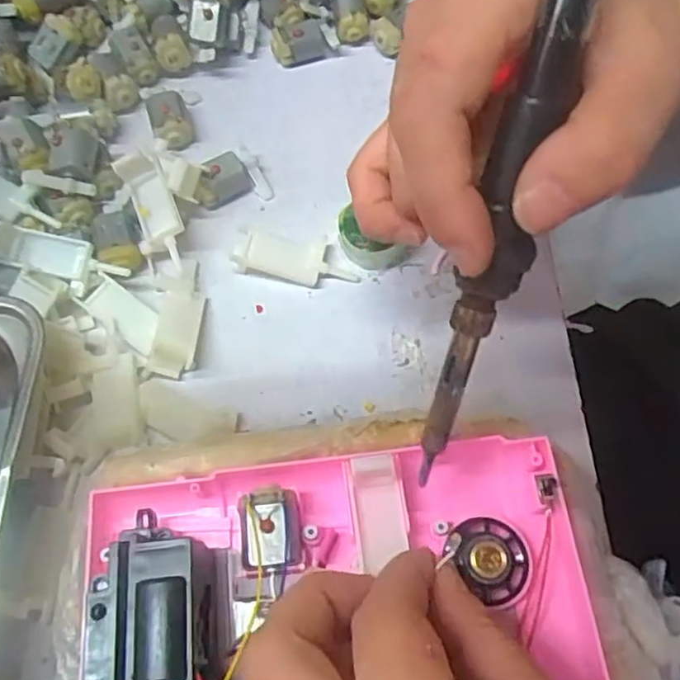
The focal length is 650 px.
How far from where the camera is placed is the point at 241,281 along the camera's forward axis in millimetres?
307

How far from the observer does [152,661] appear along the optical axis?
0.591ft

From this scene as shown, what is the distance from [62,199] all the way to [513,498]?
0.787ft

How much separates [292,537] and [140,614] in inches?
2.07

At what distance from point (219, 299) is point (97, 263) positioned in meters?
0.06

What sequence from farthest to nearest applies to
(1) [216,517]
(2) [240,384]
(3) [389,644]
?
(2) [240,384] > (1) [216,517] > (3) [389,644]

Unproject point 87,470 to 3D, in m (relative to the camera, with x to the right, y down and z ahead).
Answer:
(-0.103, 0.054, 0.267)

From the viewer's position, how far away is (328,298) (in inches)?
12.06

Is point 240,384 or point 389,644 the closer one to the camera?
point 389,644

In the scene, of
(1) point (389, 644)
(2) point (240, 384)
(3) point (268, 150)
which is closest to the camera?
(1) point (389, 644)

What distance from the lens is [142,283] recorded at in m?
0.31

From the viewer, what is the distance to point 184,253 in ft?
1.03

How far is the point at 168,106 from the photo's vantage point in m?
0.33

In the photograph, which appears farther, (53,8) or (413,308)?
(53,8)

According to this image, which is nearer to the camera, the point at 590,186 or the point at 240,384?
the point at 590,186

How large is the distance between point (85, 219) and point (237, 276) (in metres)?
0.08

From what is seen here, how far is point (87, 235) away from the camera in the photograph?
0.30 m

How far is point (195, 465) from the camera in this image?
23.4 centimetres

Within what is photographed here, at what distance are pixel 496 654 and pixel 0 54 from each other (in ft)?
1.10

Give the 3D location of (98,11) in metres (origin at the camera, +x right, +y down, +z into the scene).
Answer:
(-0.135, -0.183, 0.364)

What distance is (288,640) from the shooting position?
6.72 inches

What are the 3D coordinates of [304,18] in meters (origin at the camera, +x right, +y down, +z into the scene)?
(-0.020, -0.179, 0.363)

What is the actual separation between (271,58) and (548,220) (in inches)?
9.81
